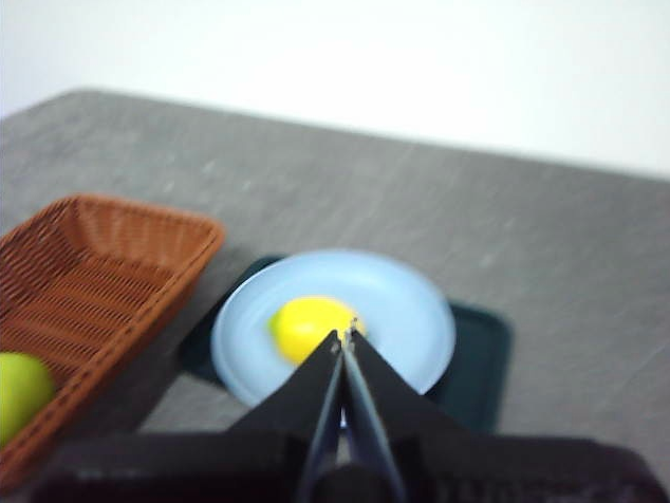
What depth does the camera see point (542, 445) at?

The depth is 5.7 cm.

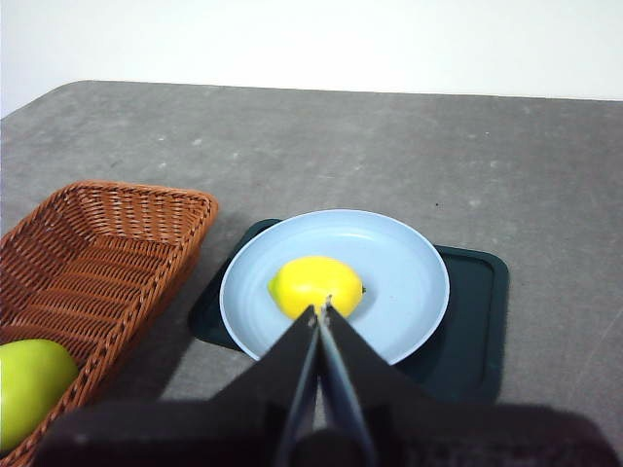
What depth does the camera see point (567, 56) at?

The depth is 60.4 cm.

